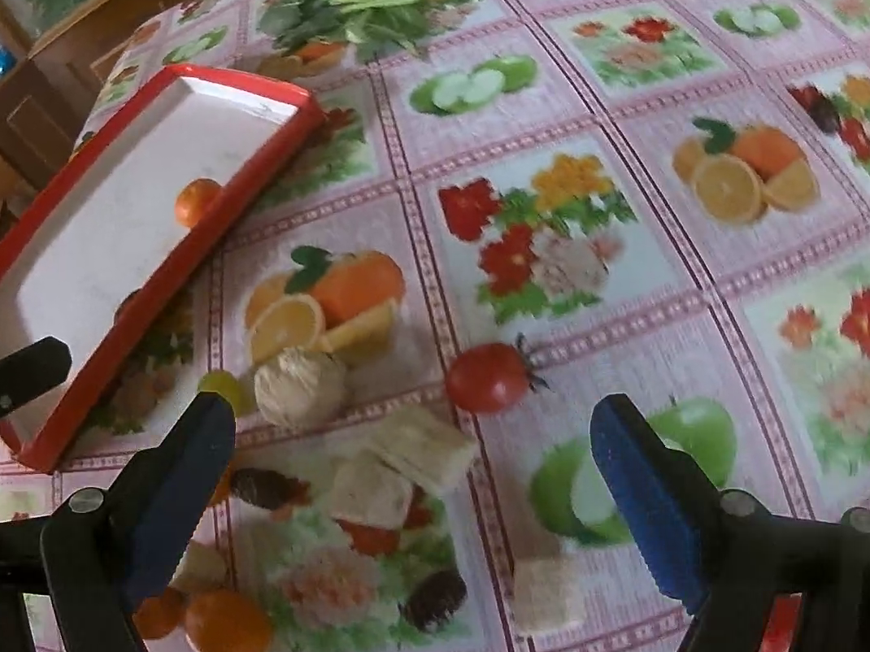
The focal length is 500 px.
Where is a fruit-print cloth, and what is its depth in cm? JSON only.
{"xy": [656, 125], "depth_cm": 25.1}
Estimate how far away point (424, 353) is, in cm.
21.9
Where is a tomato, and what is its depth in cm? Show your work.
Position in the image: (487, 379)
Opposite edges: (450, 399), (527, 357)
Size in the image = √((527 − 450)² + (399 − 357)²) = 88 px
Actual size ≈ 3.3 cm
Distance from the camera = focal length × actual size / size in the image = 500 × 3.3 / 88 = 18.8 cm
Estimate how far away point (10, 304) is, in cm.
31.0
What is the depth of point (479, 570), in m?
0.162
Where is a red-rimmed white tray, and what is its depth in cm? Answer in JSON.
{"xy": [127, 194], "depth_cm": 34.2}
